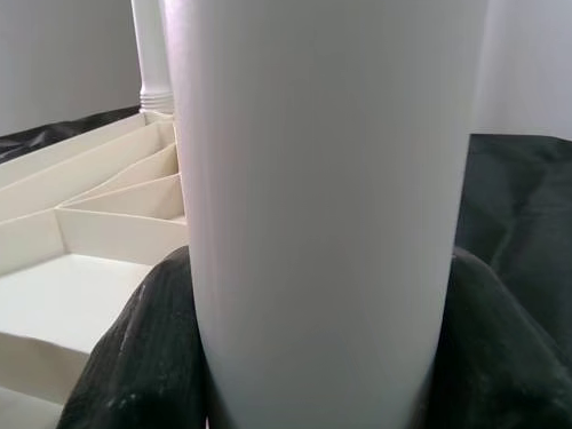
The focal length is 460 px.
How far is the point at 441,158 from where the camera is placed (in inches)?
2.16

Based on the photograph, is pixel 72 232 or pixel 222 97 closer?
pixel 222 97

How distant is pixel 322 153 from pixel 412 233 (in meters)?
0.015

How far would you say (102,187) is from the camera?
332 millimetres

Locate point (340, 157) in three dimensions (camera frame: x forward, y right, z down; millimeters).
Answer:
(52, 6, -6)

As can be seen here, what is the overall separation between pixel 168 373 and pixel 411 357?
3.0 cm

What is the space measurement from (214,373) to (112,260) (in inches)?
9.88

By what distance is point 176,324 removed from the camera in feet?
0.202

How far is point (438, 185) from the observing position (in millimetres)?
56

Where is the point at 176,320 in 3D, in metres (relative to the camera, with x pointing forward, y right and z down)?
(0.062, -0.015, 0.014)

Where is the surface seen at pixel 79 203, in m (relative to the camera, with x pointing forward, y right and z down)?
(0.304, -0.139, -0.008)

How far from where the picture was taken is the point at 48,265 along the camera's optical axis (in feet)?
0.947

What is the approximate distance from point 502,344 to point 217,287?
0.117ft

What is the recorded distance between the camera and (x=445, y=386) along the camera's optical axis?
63 millimetres

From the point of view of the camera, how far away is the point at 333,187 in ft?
0.171

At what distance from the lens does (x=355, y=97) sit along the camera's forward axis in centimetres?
5.1

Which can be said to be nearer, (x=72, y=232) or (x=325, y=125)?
(x=325, y=125)

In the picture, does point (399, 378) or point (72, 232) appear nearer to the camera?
point (399, 378)

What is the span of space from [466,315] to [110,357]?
47 mm

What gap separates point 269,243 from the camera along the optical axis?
0.054 metres
